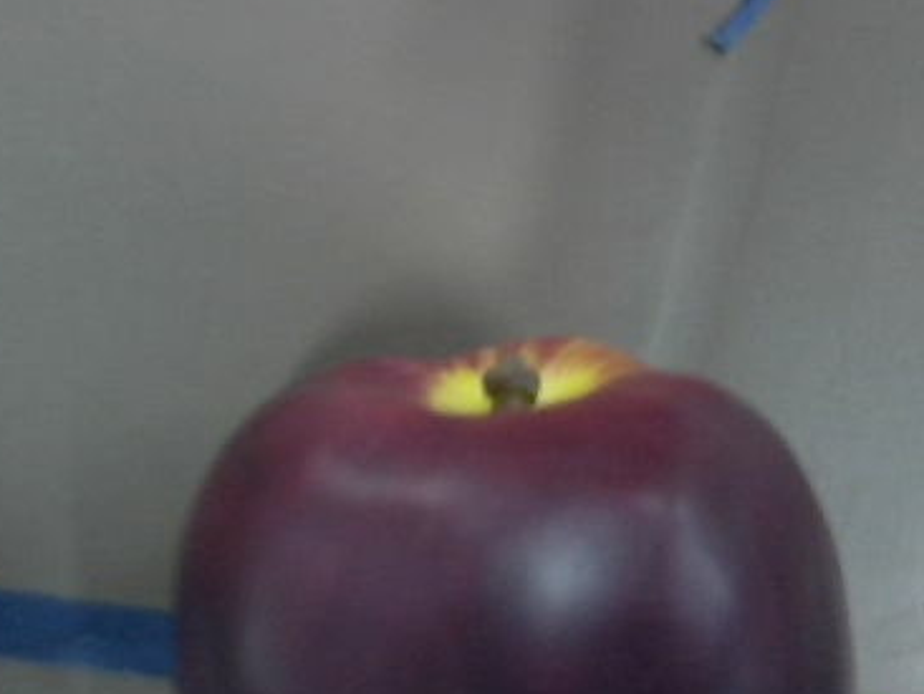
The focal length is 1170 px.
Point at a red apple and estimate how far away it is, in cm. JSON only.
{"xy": [516, 629], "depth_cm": 12.8}
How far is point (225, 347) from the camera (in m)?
0.161
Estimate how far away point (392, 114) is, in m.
0.160
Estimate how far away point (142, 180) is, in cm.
15.5
